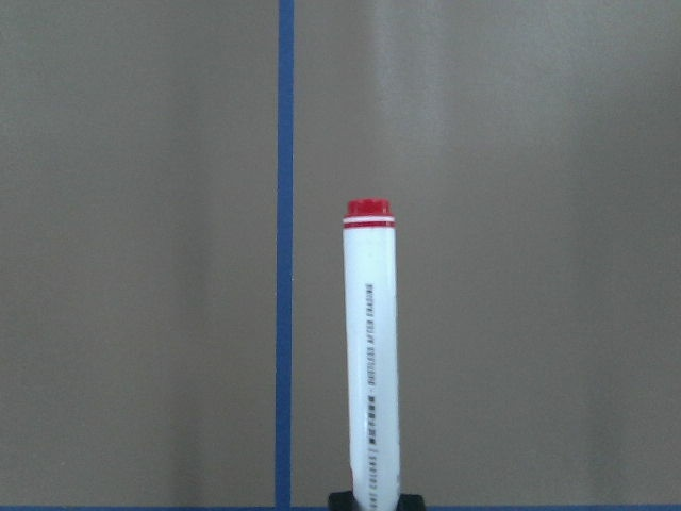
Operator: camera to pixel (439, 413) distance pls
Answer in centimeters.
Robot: From the viewpoint of this photo, pixel (439, 413) is 34.2 centimeters away.
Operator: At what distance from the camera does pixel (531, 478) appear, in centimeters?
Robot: The distance from the camera to pixel (531, 478) is 34.2 centimeters.
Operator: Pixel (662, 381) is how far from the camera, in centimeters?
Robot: The estimated depth of pixel (662, 381) from the camera is 34.6 centimeters.
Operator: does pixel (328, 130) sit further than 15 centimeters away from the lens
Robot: yes
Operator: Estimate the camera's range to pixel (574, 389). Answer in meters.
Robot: Measured from the camera, pixel (574, 389) is 0.345 meters away.
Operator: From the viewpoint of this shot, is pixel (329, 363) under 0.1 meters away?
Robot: no
